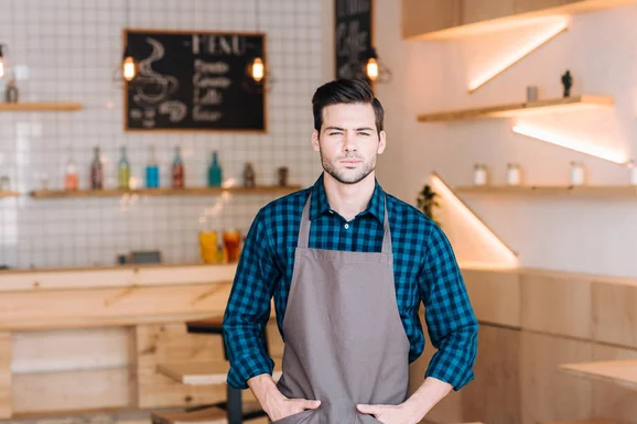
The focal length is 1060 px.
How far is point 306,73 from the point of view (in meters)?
7.57

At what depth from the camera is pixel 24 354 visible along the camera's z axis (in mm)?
6502

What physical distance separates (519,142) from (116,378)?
114 inches

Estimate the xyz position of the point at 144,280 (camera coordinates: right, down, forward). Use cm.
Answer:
(-104, 41, 631)

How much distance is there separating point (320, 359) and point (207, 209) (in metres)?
5.25

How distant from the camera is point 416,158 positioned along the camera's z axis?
254 inches

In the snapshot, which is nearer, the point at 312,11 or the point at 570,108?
the point at 570,108

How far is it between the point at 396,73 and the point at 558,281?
6.90 ft

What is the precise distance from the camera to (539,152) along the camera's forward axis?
17.8ft

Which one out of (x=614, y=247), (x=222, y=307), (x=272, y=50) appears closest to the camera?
(x=614, y=247)

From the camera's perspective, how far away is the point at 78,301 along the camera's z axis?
621 cm

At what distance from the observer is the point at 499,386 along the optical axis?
5.44 metres

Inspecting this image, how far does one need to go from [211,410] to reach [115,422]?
1.67 m

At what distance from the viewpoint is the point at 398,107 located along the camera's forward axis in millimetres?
6614

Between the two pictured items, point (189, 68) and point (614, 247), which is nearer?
point (614, 247)

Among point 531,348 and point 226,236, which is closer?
point 531,348

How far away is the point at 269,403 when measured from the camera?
7.30 ft

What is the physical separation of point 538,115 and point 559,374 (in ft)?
4.39

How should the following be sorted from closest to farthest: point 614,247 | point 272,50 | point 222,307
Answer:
1. point 614,247
2. point 222,307
3. point 272,50

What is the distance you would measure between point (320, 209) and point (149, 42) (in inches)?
206

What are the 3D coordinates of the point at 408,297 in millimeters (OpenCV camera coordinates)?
(190, 182, 2242)

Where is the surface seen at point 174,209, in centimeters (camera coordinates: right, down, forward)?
(-99, -2, 731)

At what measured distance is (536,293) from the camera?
5.18 metres
